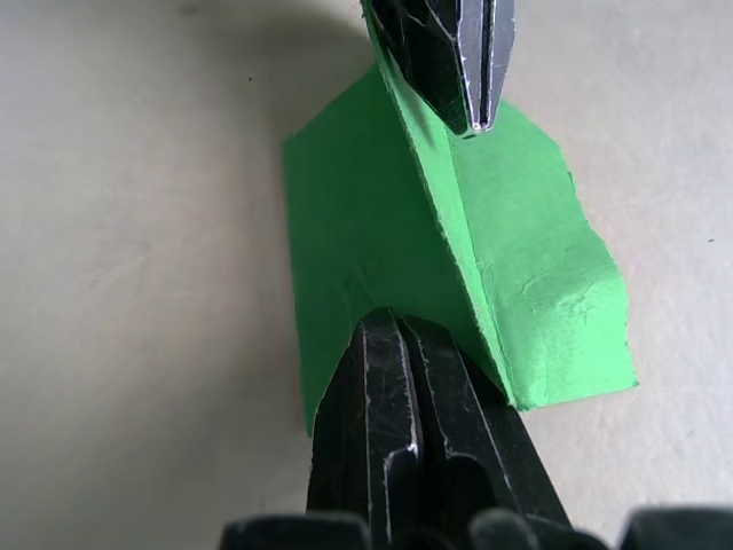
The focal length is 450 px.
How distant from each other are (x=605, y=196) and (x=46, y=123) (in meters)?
0.162

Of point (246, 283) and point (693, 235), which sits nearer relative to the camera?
point (246, 283)

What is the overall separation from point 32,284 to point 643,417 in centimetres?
15.2

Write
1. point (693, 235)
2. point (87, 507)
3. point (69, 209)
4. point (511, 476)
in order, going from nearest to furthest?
point (511, 476), point (87, 507), point (69, 209), point (693, 235)

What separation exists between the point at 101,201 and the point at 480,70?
98mm

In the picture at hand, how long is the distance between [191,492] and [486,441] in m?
0.065

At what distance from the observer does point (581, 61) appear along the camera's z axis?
0.522 feet

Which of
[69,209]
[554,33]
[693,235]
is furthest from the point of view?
[554,33]

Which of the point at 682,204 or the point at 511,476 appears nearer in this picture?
the point at 511,476

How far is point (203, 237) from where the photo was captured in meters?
0.114

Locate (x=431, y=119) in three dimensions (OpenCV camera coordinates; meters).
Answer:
(0.016, -0.038, 0.113)

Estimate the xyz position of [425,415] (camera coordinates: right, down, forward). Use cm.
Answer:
(0.8, 2.1, 6.5)

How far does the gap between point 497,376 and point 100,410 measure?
0.083 metres

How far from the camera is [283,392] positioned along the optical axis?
0.102 metres

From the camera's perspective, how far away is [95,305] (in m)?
0.104

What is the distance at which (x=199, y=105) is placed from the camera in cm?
12.9

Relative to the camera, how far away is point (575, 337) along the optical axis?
10.9cm

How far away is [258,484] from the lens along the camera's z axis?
9.4 cm

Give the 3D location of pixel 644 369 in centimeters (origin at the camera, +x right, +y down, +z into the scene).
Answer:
(7.2, 2.5, 11.6)

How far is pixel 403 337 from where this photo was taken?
0.287 ft

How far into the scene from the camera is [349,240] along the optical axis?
11.4cm

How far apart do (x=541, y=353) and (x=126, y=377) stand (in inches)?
3.69

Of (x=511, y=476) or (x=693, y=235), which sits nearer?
(x=511, y=476)
